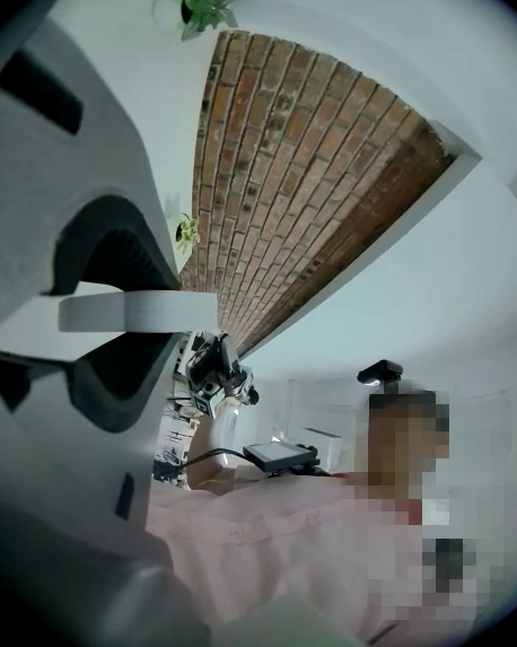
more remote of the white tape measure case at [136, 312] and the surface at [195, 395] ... The surface at [195, 395]
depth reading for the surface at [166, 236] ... 3.3 in
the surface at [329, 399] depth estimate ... 108.6 in
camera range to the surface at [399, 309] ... 29.7 in
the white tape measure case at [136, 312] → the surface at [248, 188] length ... 25.6 in
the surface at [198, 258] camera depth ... 36.5 in
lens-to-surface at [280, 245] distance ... 29.4 in
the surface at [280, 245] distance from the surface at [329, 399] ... 112.9 in
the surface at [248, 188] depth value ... 20.3 in
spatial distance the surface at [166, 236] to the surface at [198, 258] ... 37.6 in
